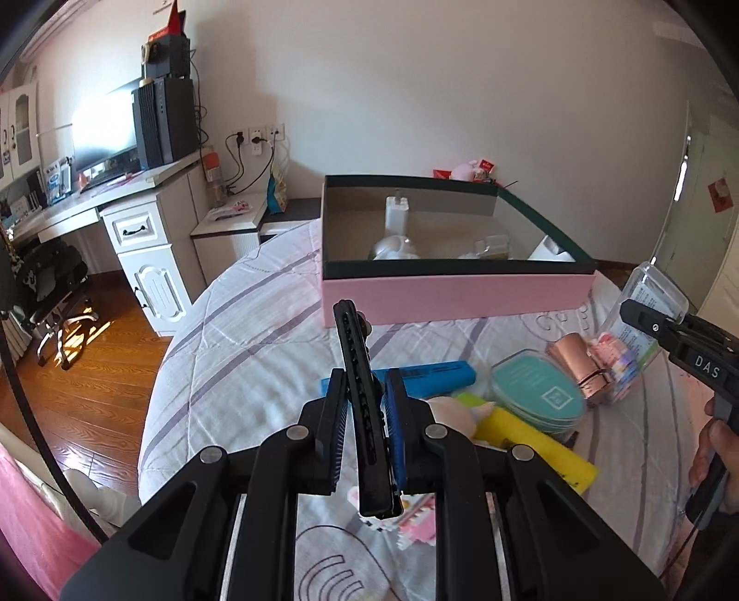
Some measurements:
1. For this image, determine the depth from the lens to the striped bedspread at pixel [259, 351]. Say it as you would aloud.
twenty centimetres
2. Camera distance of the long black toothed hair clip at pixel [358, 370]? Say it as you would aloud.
eleven centimetres
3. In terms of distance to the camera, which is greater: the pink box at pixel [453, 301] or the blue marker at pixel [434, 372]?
the pink box
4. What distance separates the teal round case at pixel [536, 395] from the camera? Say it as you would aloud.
fourteen centimetres
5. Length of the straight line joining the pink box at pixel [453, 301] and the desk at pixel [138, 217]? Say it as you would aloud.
one hundred four centimetres
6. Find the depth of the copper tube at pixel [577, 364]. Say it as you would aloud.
fifteen centimetres
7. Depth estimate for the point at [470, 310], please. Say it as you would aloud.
twenty-three centimetres
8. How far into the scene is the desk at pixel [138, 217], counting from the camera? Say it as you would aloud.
seventy-three centimetres
